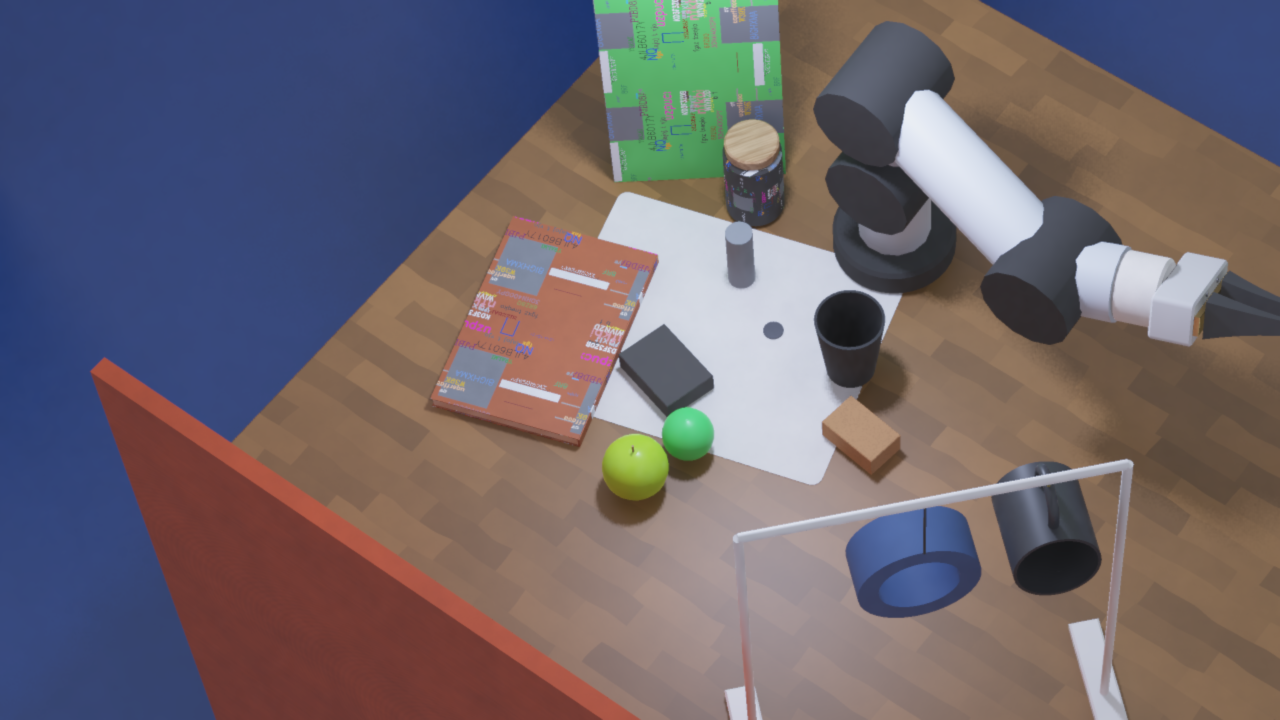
### Depth of pixel (658, 348) from the viewer?
3.64 m

### distance camera the box @ (666, 370)
3.63 m

### Estimate depth: the ball @ (688, 434).
3.55 m

### Distance from camera: which is greater, pixel (581, 290) or pixel (1009, 554)?
pixel (581, 290)

### Which is nearer to us in this shot, pixel (138, 585) or pixel (602, 343)?
pixel (602, 343)

### Tell me if pixel (532, 522) is nearer to the camera than 6 m. Return a boolean.
true

